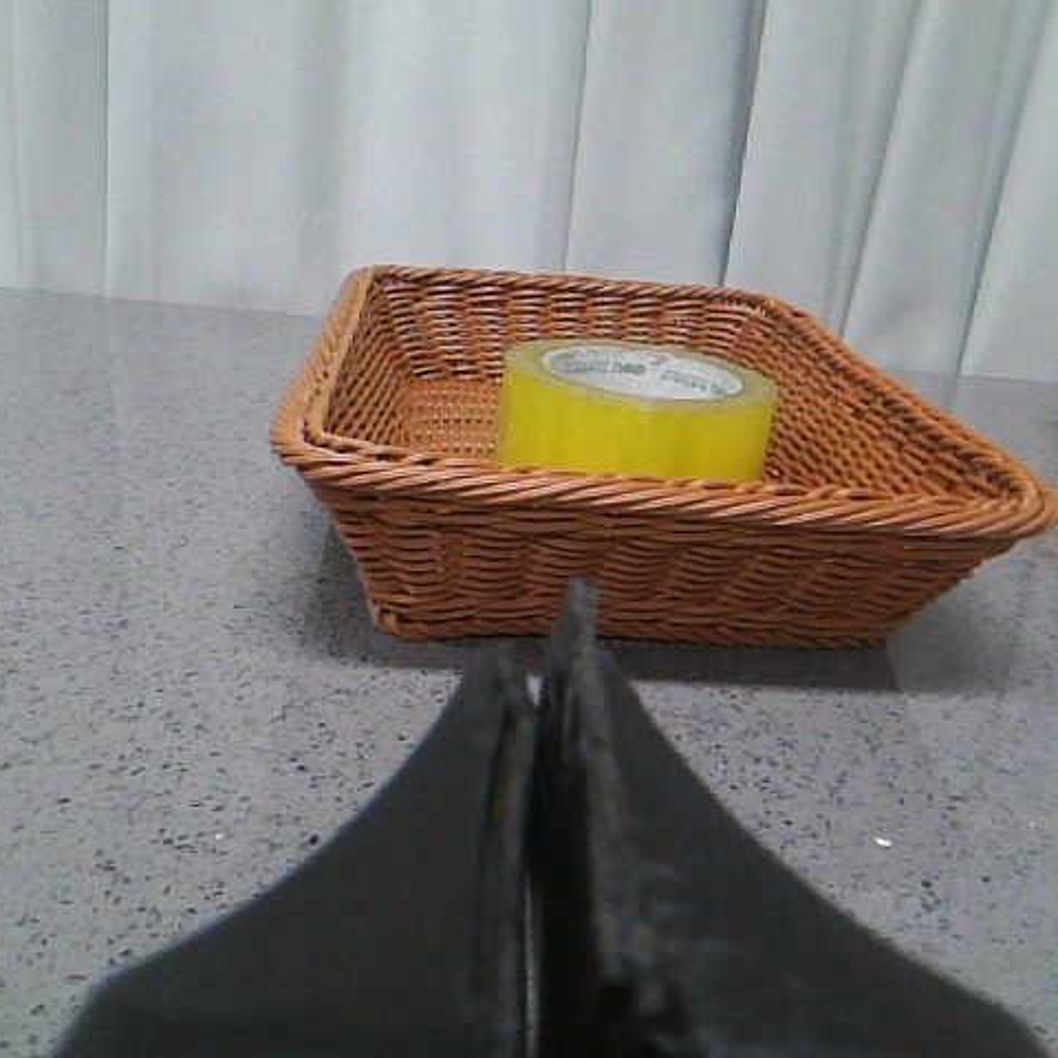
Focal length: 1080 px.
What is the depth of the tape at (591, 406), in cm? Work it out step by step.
True size ~ 10.2 cm
Edges: (504, 398), (770, 419)
Apparent size = sqrt((770 - 504)**2 + (419 - 398)**2) = 267 px
Distance from the camera = focal length * true size / apparent size = 1080 * 10.2 / 267 = 41.3 cm
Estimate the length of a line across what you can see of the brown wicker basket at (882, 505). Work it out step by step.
True size ~ 23.9 cm
Edges: (276, 448), (1025, 467)
Apparent size = sqrt((1025 - 276)**2 + (467 - 448)**2) = 749 px
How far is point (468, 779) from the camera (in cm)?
8.8
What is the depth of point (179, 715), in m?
0.290
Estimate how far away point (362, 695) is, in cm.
30.8
